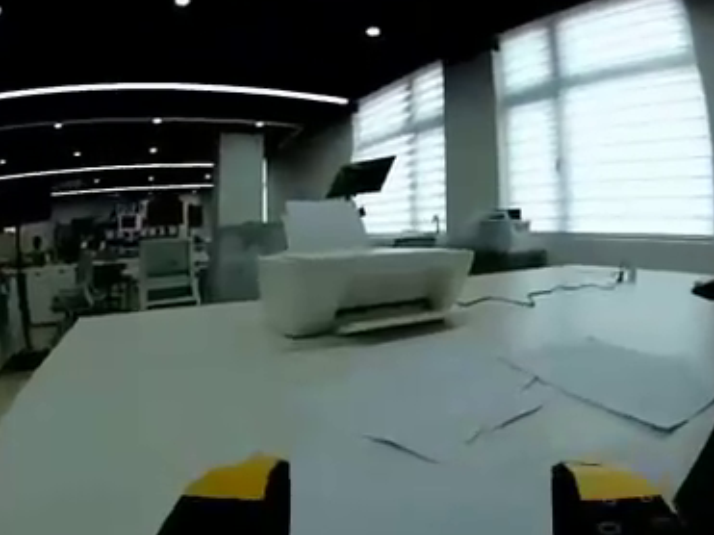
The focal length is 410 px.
Question: Answer this for the image: the white printer @ (364, 283) closer to the camera than the white table @ (114, 414)? Answer yes or no.
Answer: No

Question: The point at (191, 264) and the point at (430, 68): which of them is farther from the lens? Tell me briefly.
Answer: Farther: the point at (430, 68)

Question: Tell me the distance from the viewpoint to the point at (622, 66). Answer in a sentence.
Answer: That's 2.06m.

Question: the point at (355, 274) further from lens than the point at (114, 214)
Answer yes or no.
Answer: No

Question: How much depth separates the point at (578, 41) from the point at (85, 291)? Tell me briefly.
Answer: About 1.58m further away.

Question: What distance is there between the point at (578, 41) and the white printer @ (364, 283)? Tell me briefly.
Answer: Approximately 2.78m.

